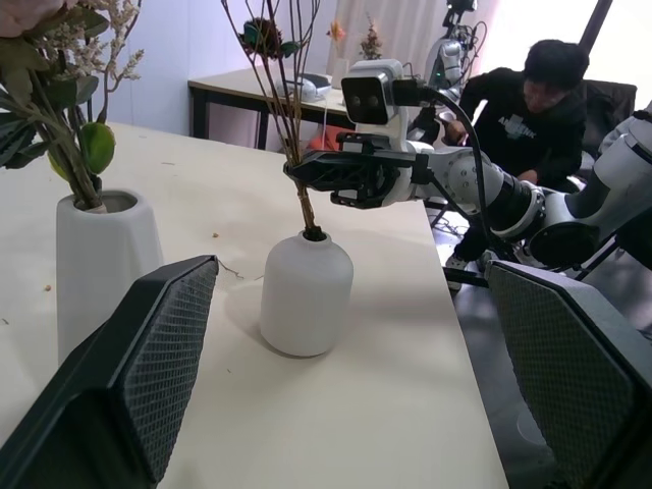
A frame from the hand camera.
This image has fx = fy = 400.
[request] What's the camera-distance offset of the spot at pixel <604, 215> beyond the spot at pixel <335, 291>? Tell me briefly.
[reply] Close to 0.079 m.
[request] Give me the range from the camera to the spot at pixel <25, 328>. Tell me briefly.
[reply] Around 0.308 m.
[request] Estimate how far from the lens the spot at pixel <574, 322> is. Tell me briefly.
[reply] Around 0.069 m.
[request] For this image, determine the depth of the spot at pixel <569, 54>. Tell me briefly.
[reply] Depth: 1.034 m.
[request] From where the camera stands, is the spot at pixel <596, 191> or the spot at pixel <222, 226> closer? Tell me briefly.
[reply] Should be the spot at pixel <596, 191>.
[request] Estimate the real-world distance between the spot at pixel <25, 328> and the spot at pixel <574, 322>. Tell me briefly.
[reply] About 0.370 m.
